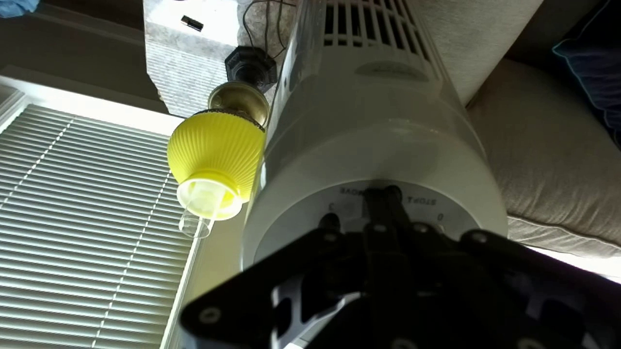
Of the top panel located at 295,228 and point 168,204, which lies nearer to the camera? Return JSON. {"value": "top panel located at 295,228"}
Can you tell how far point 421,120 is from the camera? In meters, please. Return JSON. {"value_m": 0.153}
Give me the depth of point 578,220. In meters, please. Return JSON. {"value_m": 0.859}
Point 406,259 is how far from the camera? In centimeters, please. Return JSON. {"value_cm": 10.2}
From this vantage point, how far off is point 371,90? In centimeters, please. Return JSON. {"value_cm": 16.8}
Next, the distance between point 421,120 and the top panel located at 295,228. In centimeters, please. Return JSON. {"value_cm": 7.6}
